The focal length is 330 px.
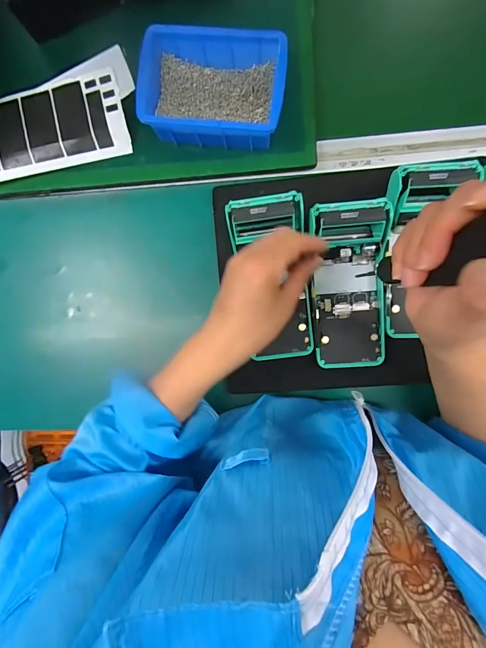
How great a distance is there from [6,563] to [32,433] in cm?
58.5

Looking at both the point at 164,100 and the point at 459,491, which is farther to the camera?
the point at 164,100

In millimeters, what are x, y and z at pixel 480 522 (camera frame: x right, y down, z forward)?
(141, 118, 193)

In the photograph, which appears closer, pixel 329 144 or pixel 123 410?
pixel 123 410

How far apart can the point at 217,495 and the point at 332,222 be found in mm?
255

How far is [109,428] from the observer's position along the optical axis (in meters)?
0.300

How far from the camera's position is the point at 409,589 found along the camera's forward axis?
17.2cm

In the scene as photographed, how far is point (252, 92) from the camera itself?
14.27 inches

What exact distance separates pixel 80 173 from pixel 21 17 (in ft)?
0.582

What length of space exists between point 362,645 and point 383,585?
0.098 feet

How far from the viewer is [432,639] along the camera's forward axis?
0.154 meters

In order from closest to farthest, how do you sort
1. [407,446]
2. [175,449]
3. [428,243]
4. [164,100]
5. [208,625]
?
[208,625] → [428,243] → [407,446] → [175,449] → [164,100]

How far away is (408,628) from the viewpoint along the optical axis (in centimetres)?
15.8

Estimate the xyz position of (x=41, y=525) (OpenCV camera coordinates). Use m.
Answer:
(-0.164, 0.164, 0.265)

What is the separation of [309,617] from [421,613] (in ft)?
0.225

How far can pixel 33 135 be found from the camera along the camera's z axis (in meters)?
0.385

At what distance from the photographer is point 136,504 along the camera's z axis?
263mm

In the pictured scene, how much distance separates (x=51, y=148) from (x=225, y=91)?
0.705 feet

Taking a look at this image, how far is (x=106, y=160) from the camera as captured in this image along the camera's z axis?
1.281 ft

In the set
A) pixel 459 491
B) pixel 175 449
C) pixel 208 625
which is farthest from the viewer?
pixel 175 449

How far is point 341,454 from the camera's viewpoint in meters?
0.250

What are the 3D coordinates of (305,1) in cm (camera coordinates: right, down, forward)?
(7.1, -37.0, 37.3)

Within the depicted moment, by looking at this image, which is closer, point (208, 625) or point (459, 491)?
point (208, 625)
